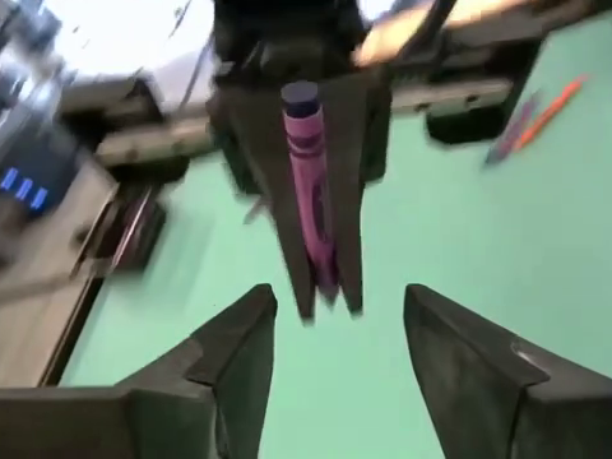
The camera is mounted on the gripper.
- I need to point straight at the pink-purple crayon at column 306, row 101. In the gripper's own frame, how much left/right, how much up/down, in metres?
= left 0.009 and up 0.051
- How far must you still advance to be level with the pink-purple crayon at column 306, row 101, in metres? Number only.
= 0.008
